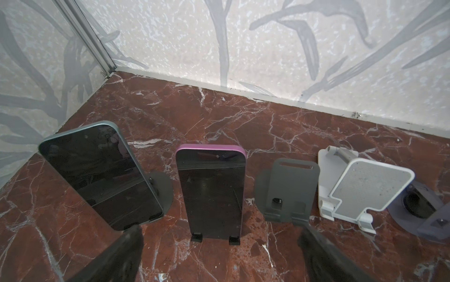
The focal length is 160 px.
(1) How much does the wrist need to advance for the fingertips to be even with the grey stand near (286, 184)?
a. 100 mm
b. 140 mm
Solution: a
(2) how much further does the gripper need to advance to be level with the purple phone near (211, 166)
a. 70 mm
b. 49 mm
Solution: a
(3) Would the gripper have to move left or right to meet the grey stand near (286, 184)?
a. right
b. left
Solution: a
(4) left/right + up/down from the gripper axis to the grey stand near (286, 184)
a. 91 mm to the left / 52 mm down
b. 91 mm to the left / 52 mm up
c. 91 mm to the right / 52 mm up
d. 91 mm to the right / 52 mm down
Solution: d
